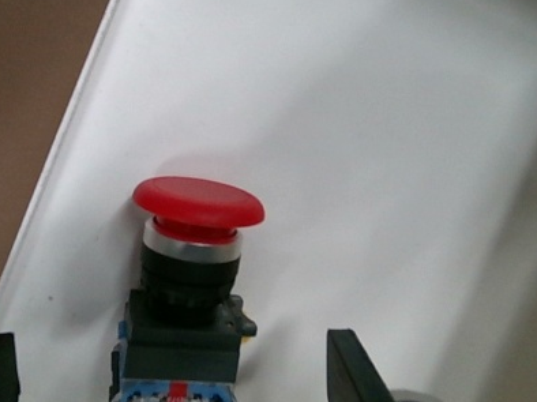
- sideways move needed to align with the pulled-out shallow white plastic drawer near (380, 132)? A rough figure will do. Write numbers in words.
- right seven centimetres
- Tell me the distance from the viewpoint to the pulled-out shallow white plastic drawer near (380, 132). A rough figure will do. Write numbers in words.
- eighteen centimetres
